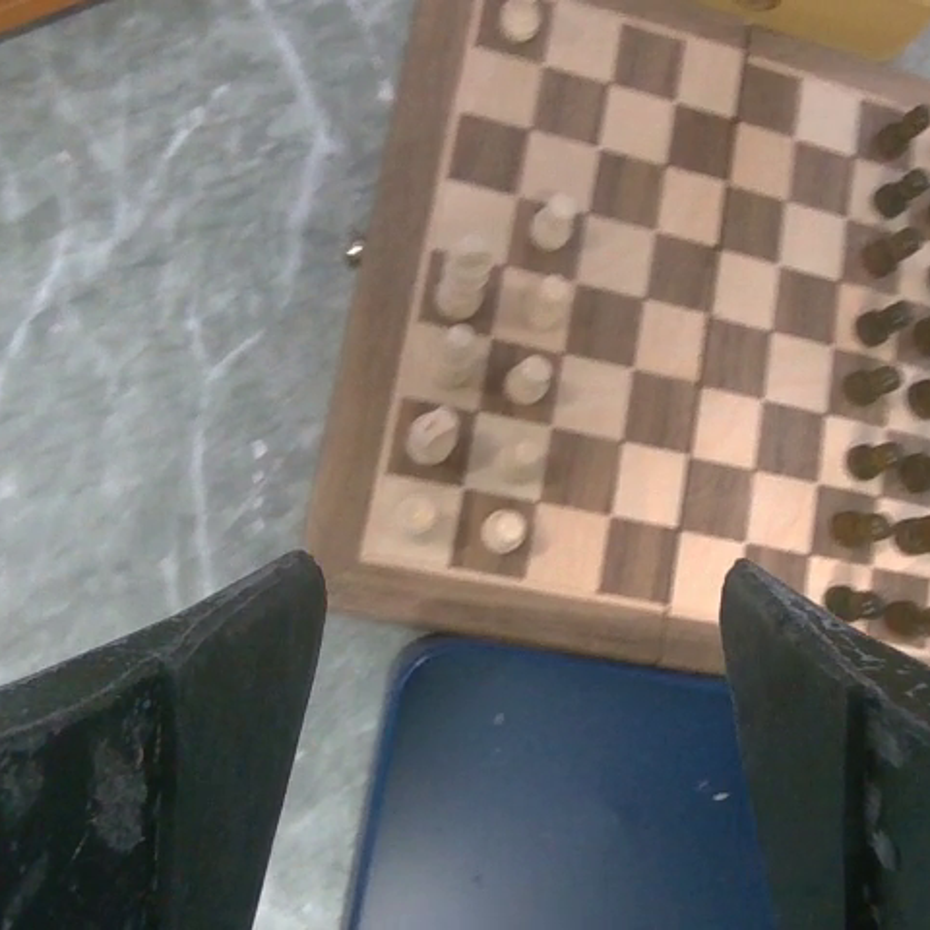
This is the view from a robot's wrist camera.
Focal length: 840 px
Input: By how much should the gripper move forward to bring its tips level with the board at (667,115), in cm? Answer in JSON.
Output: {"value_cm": 26.9}
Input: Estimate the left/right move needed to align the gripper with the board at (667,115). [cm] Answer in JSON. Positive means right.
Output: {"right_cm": 5.3}
